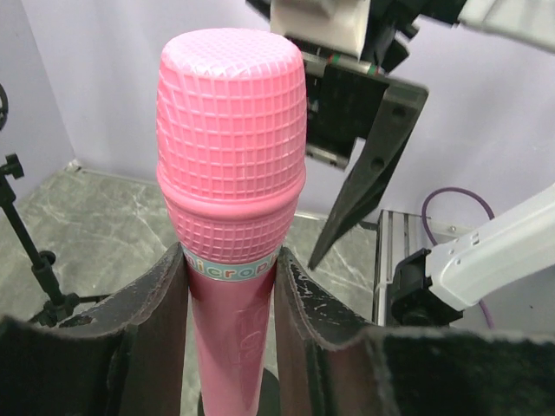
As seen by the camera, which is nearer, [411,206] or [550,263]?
[550,263]

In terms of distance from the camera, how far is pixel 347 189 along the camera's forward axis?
239 mm

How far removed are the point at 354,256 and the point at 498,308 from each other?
9.04 inches

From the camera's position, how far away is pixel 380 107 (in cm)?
21.8

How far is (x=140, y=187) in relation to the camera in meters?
0.784

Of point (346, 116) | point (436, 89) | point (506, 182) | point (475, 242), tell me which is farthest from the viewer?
point (506, 182)

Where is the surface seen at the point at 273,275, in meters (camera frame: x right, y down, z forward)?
(-0.002, 0.024, 0.132)

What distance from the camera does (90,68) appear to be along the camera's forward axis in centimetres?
70.5

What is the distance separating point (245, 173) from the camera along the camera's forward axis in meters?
0.095

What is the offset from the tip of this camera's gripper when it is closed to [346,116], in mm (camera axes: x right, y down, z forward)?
(62, -79, 102)

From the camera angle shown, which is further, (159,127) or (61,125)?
(61,125)

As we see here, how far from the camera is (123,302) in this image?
8.7 centimetres

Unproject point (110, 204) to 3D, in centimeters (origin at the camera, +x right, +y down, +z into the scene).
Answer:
(-33.8, -0.8, 73.5)

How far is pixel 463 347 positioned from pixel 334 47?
223 mm

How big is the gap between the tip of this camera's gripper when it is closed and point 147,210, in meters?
0.630

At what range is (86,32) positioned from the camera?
26.02 inches

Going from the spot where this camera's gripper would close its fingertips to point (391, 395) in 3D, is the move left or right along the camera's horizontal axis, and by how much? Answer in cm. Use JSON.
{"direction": "right", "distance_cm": 2.6}

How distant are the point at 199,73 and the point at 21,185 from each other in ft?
2.686

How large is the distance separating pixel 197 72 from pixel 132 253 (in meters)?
0.615

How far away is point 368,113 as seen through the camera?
0.242 metres

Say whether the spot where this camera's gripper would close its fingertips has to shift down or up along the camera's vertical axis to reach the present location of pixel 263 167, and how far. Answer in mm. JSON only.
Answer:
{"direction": "up", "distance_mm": 29}

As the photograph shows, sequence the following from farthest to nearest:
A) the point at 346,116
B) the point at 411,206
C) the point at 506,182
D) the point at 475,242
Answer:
the point at 411,206 → the point at 506,182 → the point at 475,242 → the point at 346,116

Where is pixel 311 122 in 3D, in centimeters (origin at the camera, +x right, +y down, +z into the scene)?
(2.5, -6.3, 27.8)

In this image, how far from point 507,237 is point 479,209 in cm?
39.4

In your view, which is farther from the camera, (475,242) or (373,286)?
(373,286)

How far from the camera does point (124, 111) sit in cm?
75.1

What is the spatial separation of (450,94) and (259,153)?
60.0 centimetres
